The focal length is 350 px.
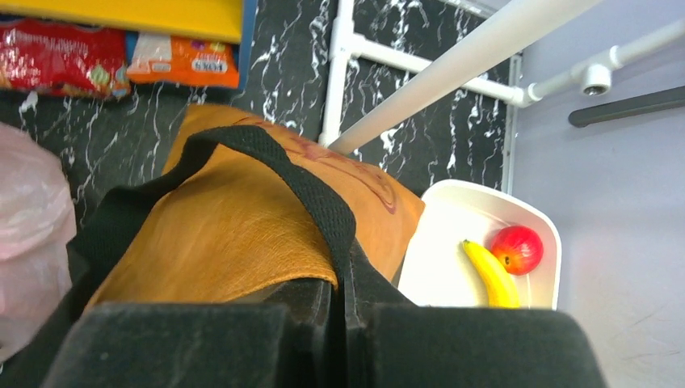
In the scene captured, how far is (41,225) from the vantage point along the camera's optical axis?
1.141 ft

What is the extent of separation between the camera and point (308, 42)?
0.55 meters

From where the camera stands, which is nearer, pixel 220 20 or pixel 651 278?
pixel 220 20

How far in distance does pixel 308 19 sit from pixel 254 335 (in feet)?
1.98

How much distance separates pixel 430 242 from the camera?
0.57m

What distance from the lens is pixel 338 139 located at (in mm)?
438

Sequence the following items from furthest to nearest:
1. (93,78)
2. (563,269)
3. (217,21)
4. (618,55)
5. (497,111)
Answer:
(497,111), (563,269), (618,55), (93,78), (217,21)

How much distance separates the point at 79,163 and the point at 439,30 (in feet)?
1.99

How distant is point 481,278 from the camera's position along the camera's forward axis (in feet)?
1.96

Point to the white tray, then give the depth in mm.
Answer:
(453,210), 587 mm

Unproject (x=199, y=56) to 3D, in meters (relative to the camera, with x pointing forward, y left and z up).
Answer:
(0.441, 0.182, 0.179)

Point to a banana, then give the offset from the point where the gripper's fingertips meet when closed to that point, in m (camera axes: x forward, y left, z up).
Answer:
(489, 275), offset (0.403, -0.234, -0.104)

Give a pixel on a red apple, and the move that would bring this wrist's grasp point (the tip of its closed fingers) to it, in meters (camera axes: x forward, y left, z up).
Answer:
(516, 248), offset (0.407, -0.279, -0.062)

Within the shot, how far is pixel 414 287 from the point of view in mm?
555

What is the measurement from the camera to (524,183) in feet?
2.23

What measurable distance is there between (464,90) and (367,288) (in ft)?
2.07

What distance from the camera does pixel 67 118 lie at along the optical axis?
0.44 meters

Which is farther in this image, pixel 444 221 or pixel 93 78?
pixel 444 221

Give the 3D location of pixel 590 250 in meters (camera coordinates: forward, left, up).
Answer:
(0.532, -0.380, -0.081)

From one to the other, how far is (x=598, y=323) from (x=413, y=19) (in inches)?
22.38
